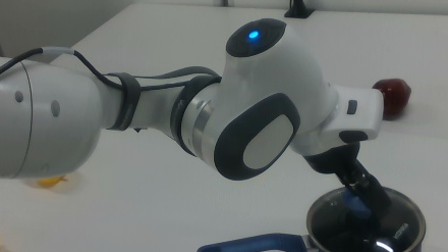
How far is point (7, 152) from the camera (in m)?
0.525
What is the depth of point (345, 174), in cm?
80.9
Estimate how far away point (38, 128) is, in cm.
52.4
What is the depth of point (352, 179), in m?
0.808
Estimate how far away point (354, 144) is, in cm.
79.1
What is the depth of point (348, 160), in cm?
79.1
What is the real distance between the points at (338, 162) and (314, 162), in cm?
3.1
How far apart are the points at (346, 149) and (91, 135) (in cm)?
35.6
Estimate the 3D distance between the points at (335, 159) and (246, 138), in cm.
17.2
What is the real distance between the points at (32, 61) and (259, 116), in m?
0.244
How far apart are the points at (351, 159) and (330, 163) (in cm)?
3.0
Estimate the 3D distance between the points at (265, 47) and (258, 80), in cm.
3.5
